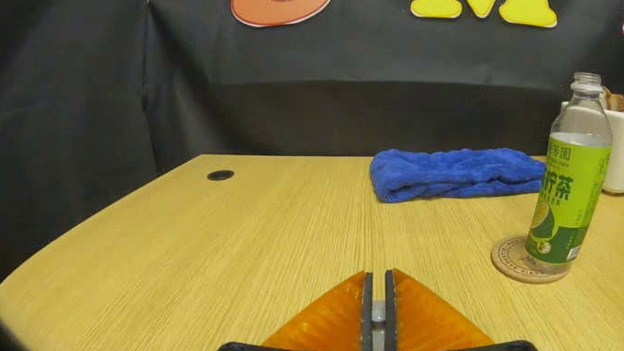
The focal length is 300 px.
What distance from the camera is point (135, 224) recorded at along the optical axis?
0.358m

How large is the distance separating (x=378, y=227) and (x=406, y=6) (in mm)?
492

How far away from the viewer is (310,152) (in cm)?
64.7

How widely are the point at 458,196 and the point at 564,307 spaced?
254 mm

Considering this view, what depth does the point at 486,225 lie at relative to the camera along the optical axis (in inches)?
12.10

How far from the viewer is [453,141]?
0.547 m

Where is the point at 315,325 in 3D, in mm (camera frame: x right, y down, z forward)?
(-2, 65, 100)

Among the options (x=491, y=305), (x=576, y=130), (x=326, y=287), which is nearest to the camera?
(x=576, y=130)

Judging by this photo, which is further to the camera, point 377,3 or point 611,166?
point 377,3

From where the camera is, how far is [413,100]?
53.8 centimetres

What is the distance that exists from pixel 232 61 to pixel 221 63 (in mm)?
31

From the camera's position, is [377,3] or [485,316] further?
[377,3]

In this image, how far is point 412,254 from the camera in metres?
0.278

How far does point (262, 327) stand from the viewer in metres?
0.200

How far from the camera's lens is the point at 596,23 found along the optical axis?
12.85 inches

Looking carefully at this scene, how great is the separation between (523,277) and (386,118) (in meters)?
0.442

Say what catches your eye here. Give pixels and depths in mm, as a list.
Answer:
- coaster (515, 266): 217 mm

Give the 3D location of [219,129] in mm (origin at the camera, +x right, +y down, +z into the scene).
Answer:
(-233, -124, 699)
